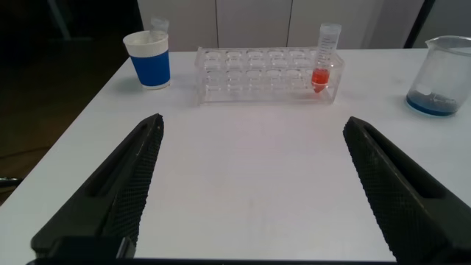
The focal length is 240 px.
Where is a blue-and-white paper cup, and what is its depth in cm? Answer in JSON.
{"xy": [148, 52], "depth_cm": 40.9}
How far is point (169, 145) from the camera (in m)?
0.340
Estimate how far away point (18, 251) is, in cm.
22.7
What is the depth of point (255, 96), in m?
0.419
